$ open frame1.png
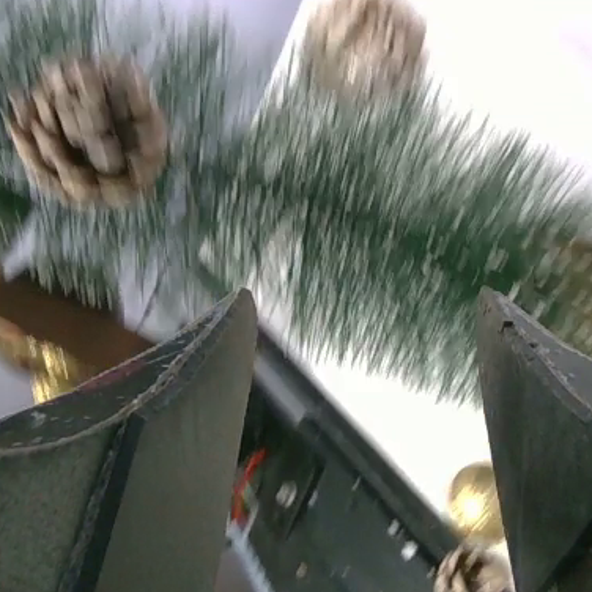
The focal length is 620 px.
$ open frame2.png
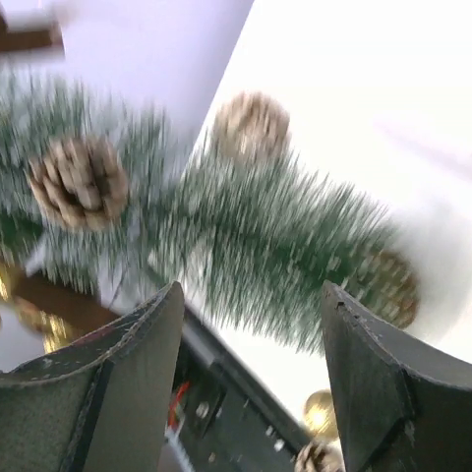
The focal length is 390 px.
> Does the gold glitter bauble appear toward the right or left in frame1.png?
right
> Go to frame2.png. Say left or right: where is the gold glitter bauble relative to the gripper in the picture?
right
